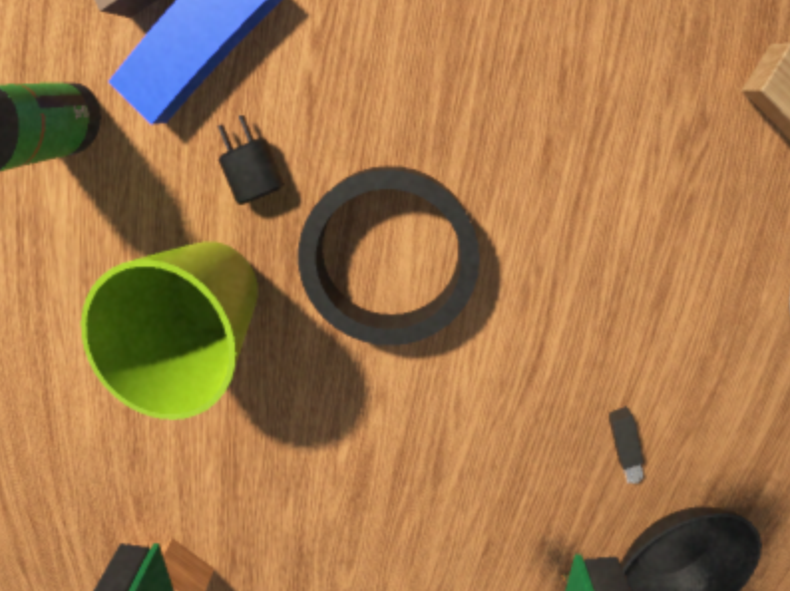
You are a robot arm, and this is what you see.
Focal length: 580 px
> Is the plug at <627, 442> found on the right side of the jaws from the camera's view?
yes
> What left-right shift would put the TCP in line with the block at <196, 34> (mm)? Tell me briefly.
From here, 99 millimeters left.
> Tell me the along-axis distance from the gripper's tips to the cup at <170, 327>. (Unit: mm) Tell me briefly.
Estimated 211 millimeters.
